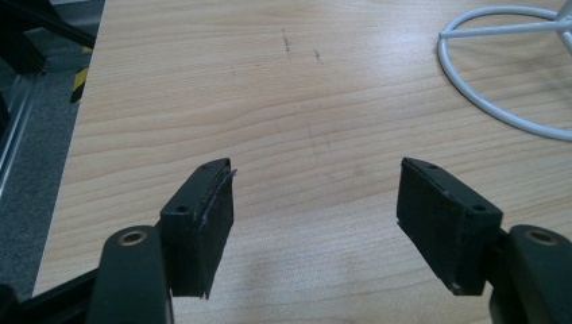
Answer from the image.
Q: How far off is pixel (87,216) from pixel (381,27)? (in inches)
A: 9.6 inches
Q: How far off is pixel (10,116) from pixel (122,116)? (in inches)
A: 47.6 inches
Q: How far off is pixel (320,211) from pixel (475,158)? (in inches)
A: 3.8 inches
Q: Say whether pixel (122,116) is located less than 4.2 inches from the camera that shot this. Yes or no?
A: no
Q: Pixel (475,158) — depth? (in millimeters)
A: 168 millimeters
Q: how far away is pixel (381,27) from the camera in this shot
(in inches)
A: 9.3 inches
